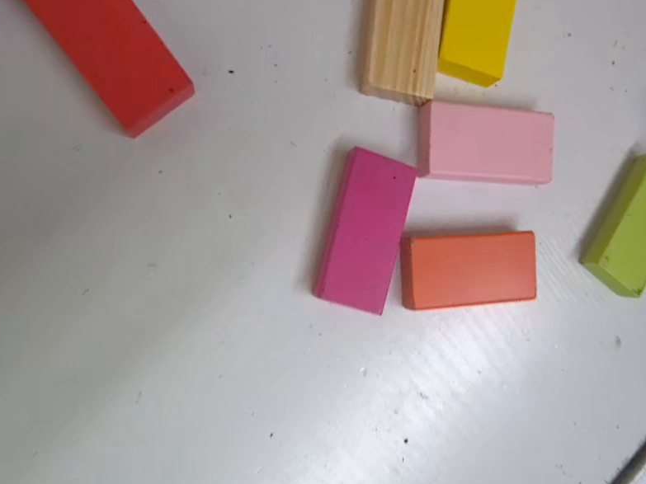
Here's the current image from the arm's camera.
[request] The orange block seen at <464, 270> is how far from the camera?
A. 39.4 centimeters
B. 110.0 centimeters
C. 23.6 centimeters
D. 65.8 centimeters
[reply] C. 23.6 centimeters
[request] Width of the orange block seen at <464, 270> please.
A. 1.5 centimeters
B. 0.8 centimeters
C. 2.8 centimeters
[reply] C. 2.8 centimeters
